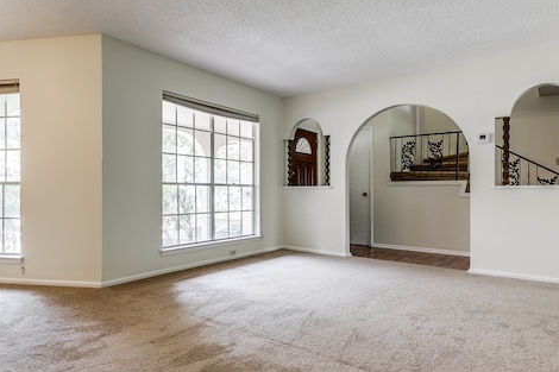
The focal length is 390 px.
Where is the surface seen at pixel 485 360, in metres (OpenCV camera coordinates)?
(1.19, 1.02, 2.36)

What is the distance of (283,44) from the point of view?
421 centimetres

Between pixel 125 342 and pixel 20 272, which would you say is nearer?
pixel 125 342

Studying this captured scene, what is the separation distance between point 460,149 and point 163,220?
6.78 metres

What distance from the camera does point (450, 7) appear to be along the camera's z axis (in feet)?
11.4

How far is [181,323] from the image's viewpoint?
111 inches

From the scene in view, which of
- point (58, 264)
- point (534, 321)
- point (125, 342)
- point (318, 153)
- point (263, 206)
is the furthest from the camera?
point (318, 153)

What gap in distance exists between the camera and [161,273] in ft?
14.4

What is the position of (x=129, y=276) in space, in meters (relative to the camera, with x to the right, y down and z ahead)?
(-1.64, 0.98, 4.07)

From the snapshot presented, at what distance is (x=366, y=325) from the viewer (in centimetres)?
292

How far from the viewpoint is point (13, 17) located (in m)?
3.36

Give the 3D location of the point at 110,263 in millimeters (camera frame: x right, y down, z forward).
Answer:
(-1772, 806, 3886)

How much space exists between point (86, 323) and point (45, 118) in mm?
2316

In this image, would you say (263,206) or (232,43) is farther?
(263,206)

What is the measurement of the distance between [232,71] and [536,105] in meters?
5.31

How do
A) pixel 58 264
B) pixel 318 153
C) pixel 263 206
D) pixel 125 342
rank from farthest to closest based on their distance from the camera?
1. pixel 318 153
2. pixel 263 206
3. pixel 58 264
4. pixel 125 342

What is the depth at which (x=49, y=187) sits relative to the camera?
12.7 ft

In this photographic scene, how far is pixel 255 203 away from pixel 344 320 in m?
3.28

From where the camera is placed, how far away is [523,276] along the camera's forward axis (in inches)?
180

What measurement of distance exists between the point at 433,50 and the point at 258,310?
344cm

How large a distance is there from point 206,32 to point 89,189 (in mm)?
1985

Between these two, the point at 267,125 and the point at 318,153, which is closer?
the point at 267,125

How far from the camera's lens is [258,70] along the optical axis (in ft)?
16.7
